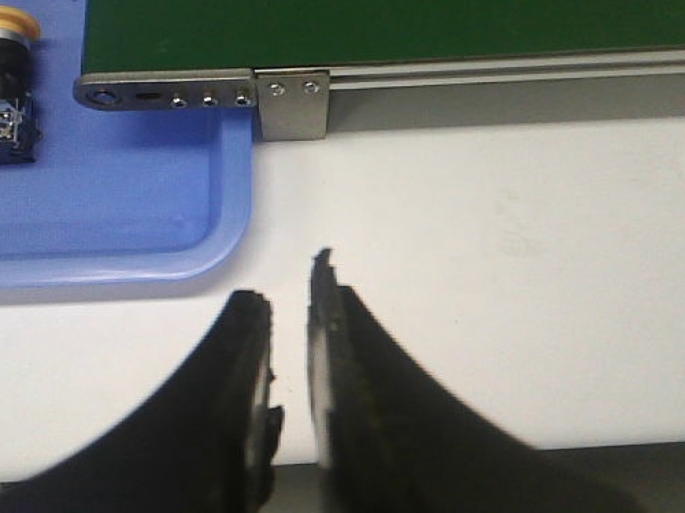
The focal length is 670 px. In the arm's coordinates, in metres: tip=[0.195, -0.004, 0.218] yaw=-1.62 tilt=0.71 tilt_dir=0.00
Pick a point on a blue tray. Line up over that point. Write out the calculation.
Blue tray: pixel (129, 196)
Going straight down, the gripper lands at: (293, 408)
Gap right in the image ≈ -0.086 m
Gap up in the image ≈ 0.101 m
Image right, in the arm's axes = (cos(yaw), sin(yaw)) = (cos(-1.62), sin(-1.62)) = (-0.049, -0.999)
Image up, in the arm's axes = (-sin(yaw), cos(yaw)) = (0.999, -0.049)
Move = gap right × image right + gap up × image up = -0.086 × (-0.049, -0.999) + 0.101 × (0.999, -0.049) = (0.105, 0.081) m
New position = tip + move = (0.195, -0.004) + (0.105, 0.081) = (0.300, 0.077) m
Length of the move = √(0.105² + 0.081²) = 0.133 m
Lined up to begin with (within 0.02 m)? 0.133 ≥ 0.02, so no
